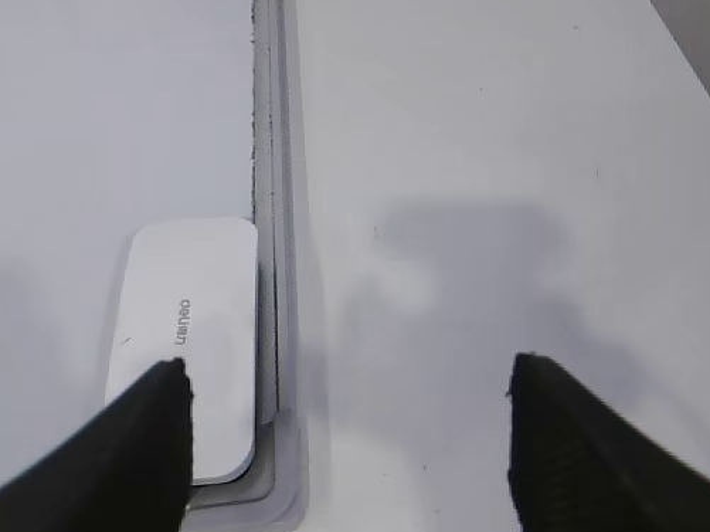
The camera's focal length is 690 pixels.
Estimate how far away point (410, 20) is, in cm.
48.7
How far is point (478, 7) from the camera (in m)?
0.497
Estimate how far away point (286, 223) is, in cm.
37.0
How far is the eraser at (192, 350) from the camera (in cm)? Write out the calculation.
Actual span ≈ 6.2 cm
Edges: (110, 349), (255, 351)
Span in the image = √((255 - 110)² + (351 - 349)²) = 145 px
Depth = focal length · actual span / span in the image = 690 · 6.2 / 145 = 29.5 cm
